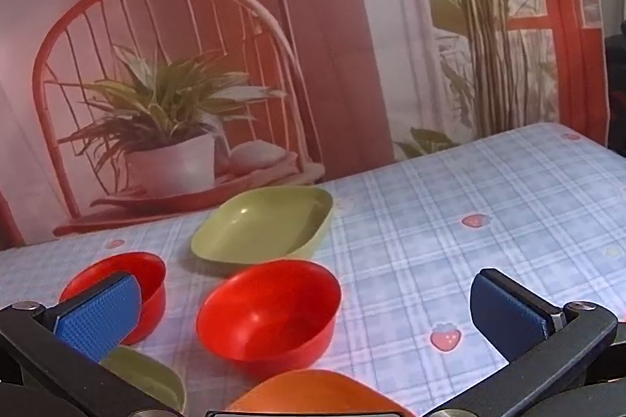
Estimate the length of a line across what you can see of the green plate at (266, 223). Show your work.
Physical span ≈ 15.1 cm
Opposite edges: (194, 233), (329, 217)
Apparent span = sqrt((329 - 194)^2 + (233 - 217)^2) = 136 px
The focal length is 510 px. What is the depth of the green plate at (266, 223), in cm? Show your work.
Distance = focal length * physical span / apparent span = 510 * 15.1 / 136 = 56.6 cm
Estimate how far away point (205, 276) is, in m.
0.525
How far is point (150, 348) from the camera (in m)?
0.437
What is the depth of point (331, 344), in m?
0.395
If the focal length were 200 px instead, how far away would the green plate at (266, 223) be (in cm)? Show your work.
Distance = focal length * physical span / apparent span = 200 * 15.1 / 136 = 22.2 cm
